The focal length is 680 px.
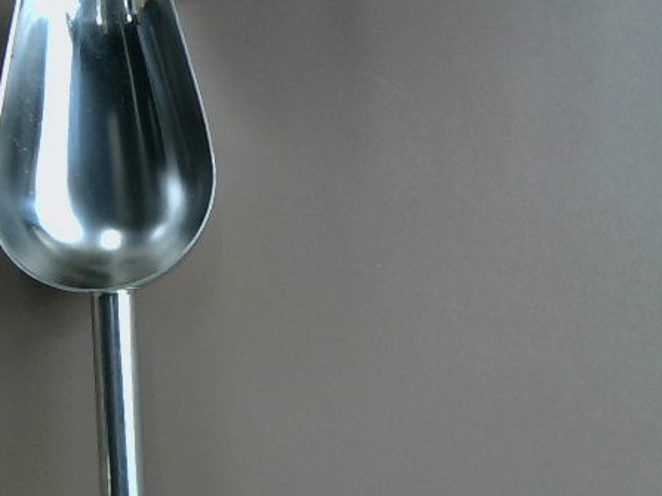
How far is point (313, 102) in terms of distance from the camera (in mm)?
329

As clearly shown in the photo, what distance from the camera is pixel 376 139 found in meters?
0.331

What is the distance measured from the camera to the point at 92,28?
30.4 centimetres

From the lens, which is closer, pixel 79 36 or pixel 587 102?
pixel 79 36

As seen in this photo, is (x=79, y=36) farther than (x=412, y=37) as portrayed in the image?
No

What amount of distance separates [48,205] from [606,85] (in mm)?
267

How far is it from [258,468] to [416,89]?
20.0 cm

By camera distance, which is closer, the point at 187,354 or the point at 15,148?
the point at 15,148

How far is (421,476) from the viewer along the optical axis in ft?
1.111

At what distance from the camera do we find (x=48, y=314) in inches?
12.87

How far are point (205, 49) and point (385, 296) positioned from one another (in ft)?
0.483

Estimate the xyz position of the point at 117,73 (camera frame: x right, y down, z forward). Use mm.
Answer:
(-95, -78, 304)

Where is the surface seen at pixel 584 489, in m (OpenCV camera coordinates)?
(0.126, 0.120, 0.343)

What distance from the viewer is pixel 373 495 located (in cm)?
33.8

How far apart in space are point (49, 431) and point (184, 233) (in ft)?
0.404

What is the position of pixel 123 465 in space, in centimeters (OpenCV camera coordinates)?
(-9.4, 9.8, 30.7)

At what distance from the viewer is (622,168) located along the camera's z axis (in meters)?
0.338

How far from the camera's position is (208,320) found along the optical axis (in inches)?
13.02

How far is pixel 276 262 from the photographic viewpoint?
1.087ft

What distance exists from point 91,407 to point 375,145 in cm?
18.7

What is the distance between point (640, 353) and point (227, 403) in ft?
0.672
